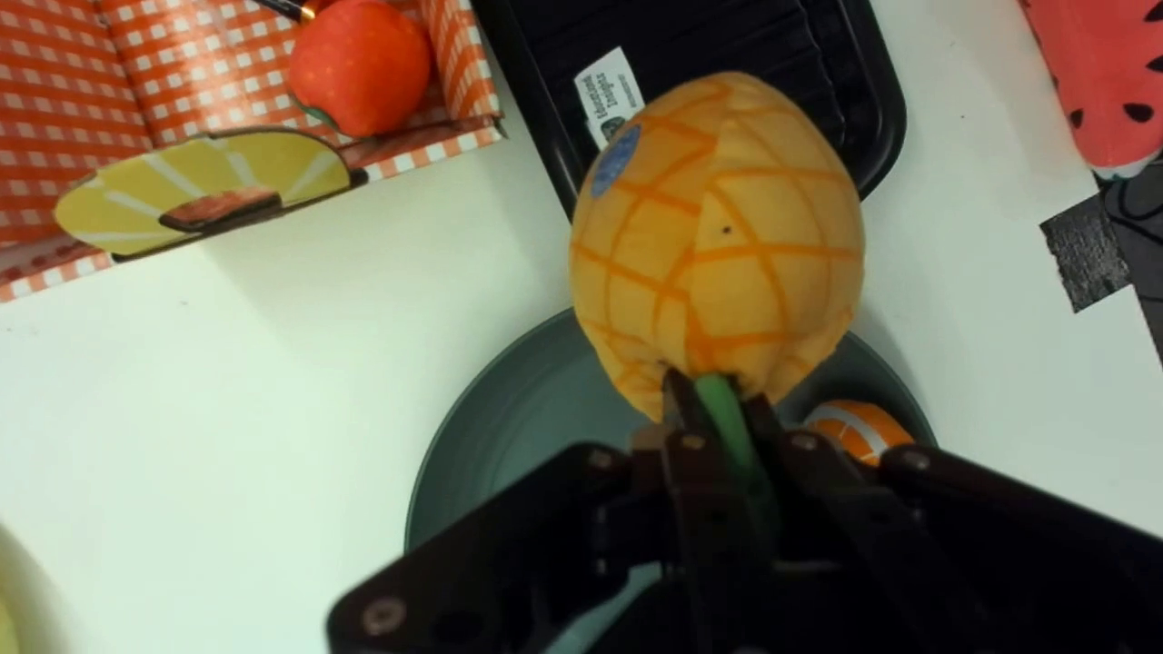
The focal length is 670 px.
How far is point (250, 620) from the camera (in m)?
0.330
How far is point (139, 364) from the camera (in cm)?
31.1
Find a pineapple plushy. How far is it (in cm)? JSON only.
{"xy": [716, 246], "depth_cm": 14.4}
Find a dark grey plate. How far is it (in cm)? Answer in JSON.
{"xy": [542, 402], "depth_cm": 31.2}
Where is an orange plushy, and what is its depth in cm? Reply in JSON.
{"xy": [361, 57], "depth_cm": 24.9}
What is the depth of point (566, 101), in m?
0.302
